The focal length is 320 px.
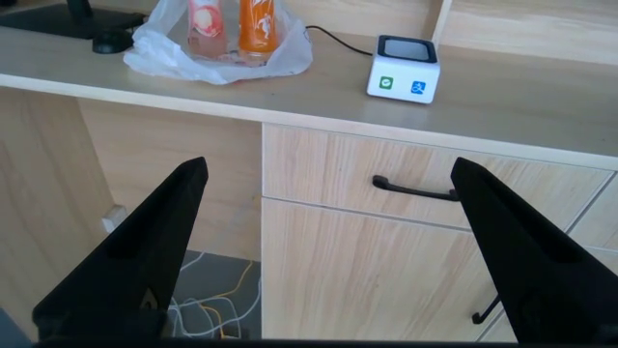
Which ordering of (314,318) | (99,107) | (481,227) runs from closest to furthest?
(481,227) < (314,318) < (99,107)

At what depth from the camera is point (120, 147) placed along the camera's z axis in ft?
3.717

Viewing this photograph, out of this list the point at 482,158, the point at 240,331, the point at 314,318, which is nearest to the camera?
the point at 482,158

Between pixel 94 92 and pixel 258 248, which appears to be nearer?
pixel 94 92

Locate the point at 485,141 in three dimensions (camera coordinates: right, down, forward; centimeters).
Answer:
(22.4, -5.3, 41.0)

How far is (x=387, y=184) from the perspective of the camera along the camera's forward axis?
1.495 feet

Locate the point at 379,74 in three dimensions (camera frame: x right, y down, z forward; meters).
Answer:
(0.100, -0.159, 0.470)

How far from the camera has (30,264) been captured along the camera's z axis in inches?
39.27

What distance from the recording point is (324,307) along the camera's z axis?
0.682m

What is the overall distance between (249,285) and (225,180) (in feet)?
1.479

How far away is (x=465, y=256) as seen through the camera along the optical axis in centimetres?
53.4

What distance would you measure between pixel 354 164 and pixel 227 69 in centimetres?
22.7

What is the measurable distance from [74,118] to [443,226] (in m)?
1.150

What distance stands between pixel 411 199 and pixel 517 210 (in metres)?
0.391

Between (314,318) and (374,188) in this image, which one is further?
(314,318)

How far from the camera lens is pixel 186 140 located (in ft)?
3.532

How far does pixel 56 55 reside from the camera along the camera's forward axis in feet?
1.748

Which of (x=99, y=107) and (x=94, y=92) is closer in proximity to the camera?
(x=94, y=92)

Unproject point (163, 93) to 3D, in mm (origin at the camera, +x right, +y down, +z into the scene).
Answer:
(-207, -126, 445)

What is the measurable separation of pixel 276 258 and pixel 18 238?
2.853 feet

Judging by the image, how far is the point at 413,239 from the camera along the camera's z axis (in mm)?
528

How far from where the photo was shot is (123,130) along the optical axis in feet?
3.564

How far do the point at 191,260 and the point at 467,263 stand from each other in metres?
1.142
